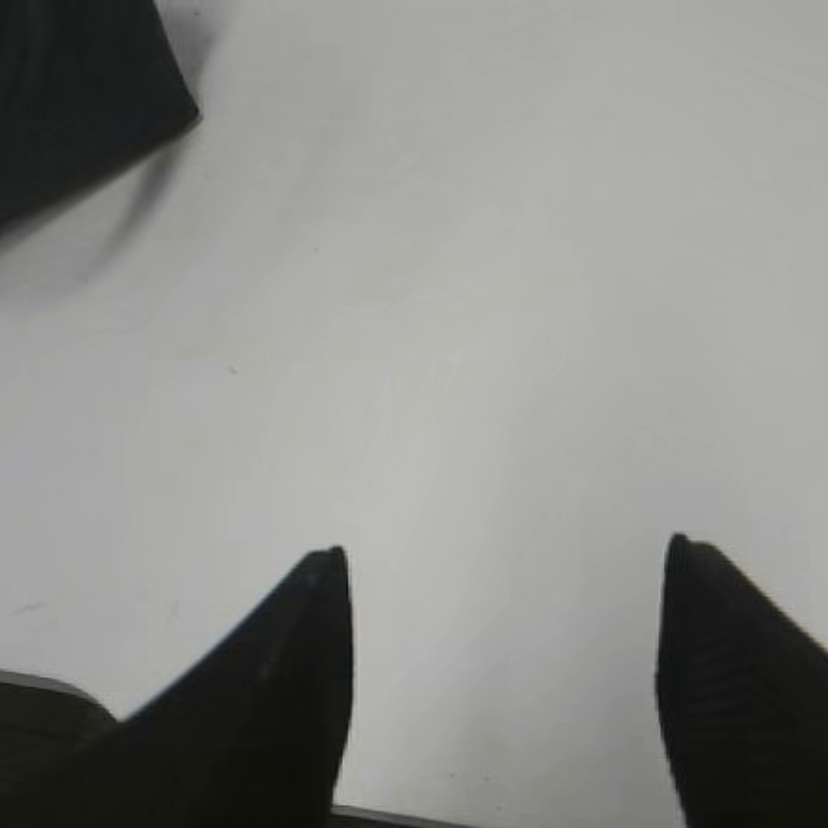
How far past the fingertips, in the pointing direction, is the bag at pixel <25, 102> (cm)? 32.7
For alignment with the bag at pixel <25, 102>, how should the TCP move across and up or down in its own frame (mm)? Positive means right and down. (-201, -31)
